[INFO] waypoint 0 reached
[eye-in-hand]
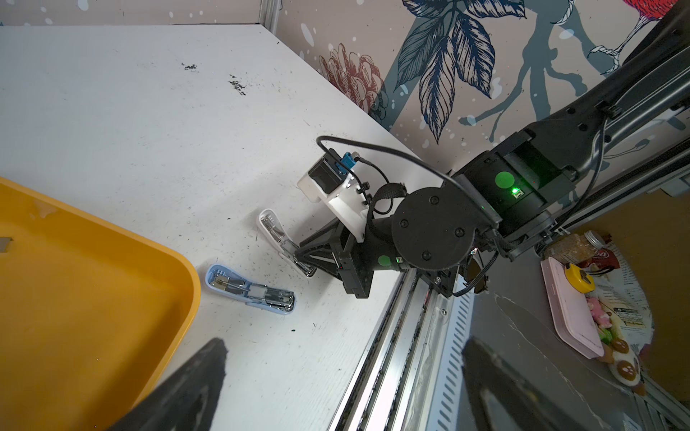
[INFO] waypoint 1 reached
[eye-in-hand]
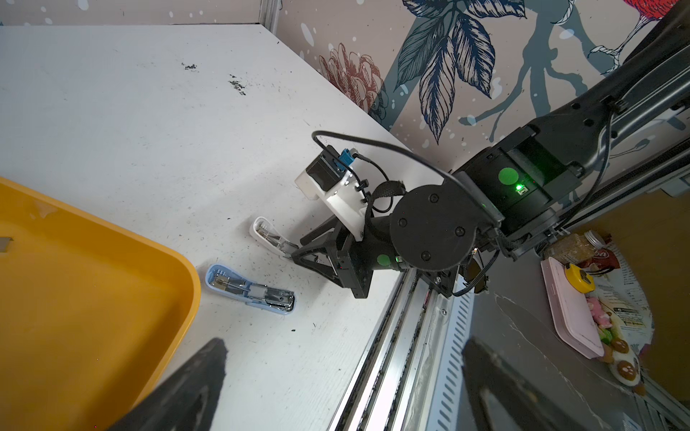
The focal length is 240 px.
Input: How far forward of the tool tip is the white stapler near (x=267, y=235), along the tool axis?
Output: 23.4 centimeters.
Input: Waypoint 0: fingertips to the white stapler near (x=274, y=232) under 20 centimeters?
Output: No.
